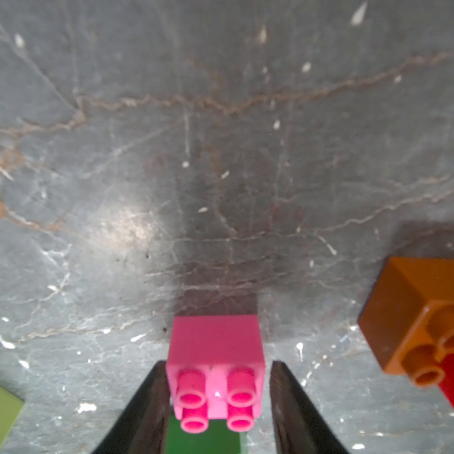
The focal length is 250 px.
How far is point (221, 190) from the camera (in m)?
0.07
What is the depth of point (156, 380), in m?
0.08
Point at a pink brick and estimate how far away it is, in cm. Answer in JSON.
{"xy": [215, 361], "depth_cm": 8.1}
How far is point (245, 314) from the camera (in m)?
0.10
